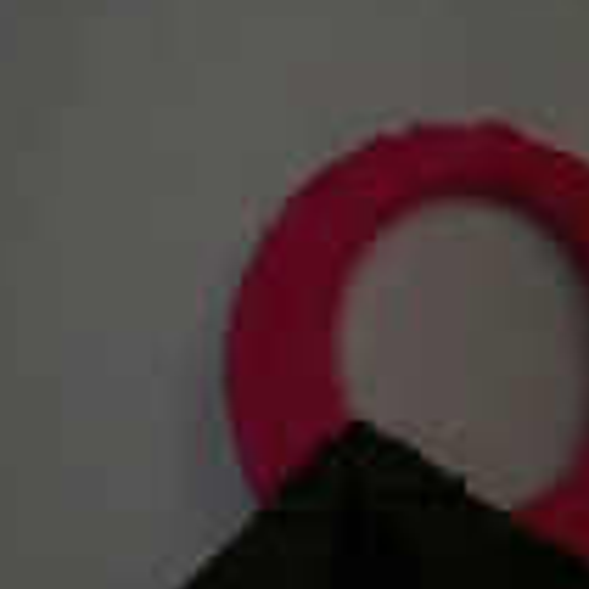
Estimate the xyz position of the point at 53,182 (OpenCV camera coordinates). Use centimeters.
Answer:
(-4.4, -1.5, 16.2)

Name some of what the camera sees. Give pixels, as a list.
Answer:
- pink dough ring (474, 333)

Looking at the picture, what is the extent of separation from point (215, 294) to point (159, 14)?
48 millimetres

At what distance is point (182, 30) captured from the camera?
0.564 feet

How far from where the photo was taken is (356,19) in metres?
0.170

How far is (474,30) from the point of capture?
16.7cm

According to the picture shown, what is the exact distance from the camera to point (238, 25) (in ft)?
0.562

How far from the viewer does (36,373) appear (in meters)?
0.149

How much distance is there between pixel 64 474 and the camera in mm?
143

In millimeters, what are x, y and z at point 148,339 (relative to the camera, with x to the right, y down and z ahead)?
(-25, 6, 150)

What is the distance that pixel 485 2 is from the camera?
0.555 ft

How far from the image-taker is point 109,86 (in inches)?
6.64

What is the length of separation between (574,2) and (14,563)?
0.413 feet

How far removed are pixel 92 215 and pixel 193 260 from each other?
0.066ft
